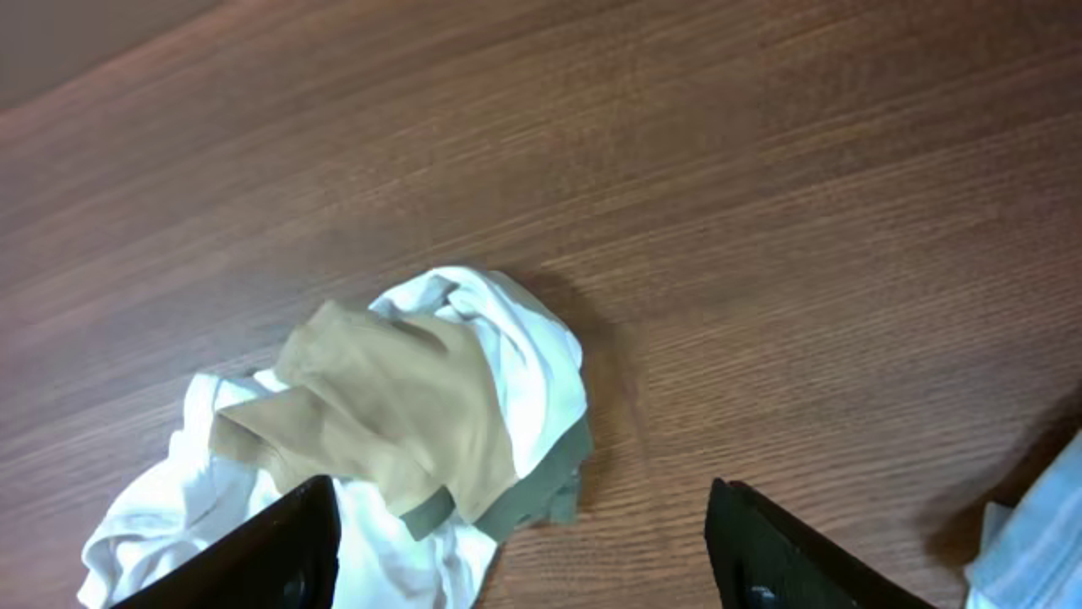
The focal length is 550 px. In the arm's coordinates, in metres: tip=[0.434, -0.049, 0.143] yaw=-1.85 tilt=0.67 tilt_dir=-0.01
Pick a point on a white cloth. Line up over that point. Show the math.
White cloth: pixel (196, 493)
Going straight down, the gripper lands at: (609, 452)
Offset right in the picture ~ -0.187 m
Offset up in the picture ~ -0.020 m
Picture right, in the arm's axes = (cos(yaw), sin(yaw)) = (cos(-1.85), sin(-1.85)) = (-0.276, -0.961)
Picture up, in the arm's axes = (-sin(yaw), cos(yaw)) = (0.961, -0.276)
Move = offset right * picture right + offset up * picture up = -0.187 * (-0.276, -0.961) + (-0.020) * (0.961, -0.276) = (0.032, 0.185) m
Goal = tip + move = (0.434, -0.049) + (0.032, 0.185) = (0.466, 0.136) m
Distance to move = sqrt(0.032**2 + 0.185**2) = 0.188 m
Already lined up (within 0.02 m)? 0.188 >= 0.02, so no
